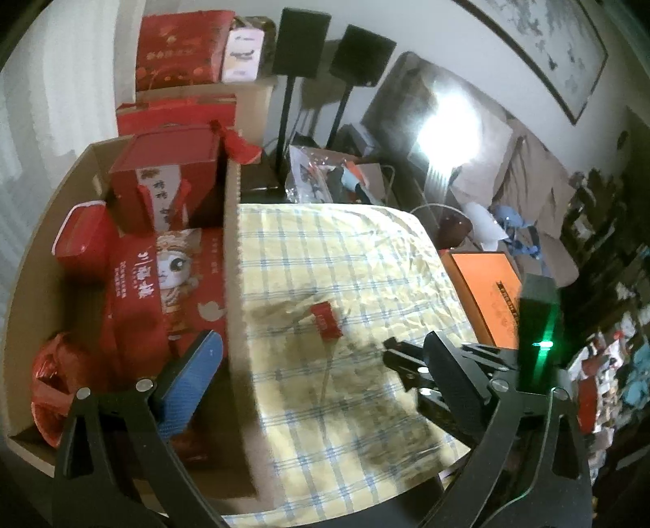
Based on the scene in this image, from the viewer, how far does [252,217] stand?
35.4cm

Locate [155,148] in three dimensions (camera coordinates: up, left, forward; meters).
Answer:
(0.128, 0.189, 0.215)

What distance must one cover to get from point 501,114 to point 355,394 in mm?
1412

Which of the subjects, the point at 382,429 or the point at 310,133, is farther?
the point at 310,133

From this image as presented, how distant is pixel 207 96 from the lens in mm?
466

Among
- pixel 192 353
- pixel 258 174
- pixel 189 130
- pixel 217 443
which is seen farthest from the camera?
pixel 258 174

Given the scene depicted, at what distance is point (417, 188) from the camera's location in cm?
70.0

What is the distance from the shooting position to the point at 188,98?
44.2cm

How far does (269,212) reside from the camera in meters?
0.368

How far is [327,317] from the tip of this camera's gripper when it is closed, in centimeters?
16.1

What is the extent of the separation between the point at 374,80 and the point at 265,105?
0.458 meters

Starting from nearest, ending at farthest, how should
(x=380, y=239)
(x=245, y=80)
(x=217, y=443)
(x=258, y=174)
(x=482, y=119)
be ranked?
1. (x=217, y=443)
2. (x=380, y=239)
3. (x=245, y=80)
4. (x=258, y=174)
5. (x=482, y=119)

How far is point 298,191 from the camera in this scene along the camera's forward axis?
24.39 inches

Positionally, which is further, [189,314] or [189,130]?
[189,130]

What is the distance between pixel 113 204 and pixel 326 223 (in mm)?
310

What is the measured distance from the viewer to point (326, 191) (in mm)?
703

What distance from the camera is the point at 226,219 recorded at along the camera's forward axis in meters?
0.191

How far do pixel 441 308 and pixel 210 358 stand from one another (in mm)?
344

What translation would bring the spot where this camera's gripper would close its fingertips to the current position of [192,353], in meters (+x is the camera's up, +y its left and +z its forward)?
(-0.002, 0.052, -0.045)

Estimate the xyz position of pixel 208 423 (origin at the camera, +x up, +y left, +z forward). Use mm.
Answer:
(-151, 107, 181)

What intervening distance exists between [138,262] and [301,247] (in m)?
0.214

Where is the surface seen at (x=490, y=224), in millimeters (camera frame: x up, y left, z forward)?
(140, -629, 785)

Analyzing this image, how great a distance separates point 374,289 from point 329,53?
968mm

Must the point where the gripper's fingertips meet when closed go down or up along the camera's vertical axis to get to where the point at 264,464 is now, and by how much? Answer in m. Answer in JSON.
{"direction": "down", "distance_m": 0.075}

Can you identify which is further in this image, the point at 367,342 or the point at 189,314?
the point at 367,342

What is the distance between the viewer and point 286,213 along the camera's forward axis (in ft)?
1.239

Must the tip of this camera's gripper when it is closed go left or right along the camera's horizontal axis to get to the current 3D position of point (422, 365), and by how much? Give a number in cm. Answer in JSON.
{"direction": "right", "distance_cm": 8.4}
